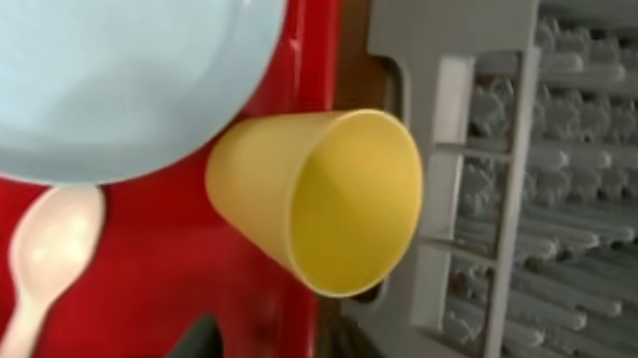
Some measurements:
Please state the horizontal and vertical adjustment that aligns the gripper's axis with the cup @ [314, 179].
0.018 m to the right, 0.060 m down.

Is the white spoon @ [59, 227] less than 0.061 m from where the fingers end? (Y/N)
N.

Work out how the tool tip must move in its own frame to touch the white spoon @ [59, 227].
0.091 m to the left, 0.051 m down, 0.111 m forward.

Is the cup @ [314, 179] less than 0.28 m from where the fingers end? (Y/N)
Y.

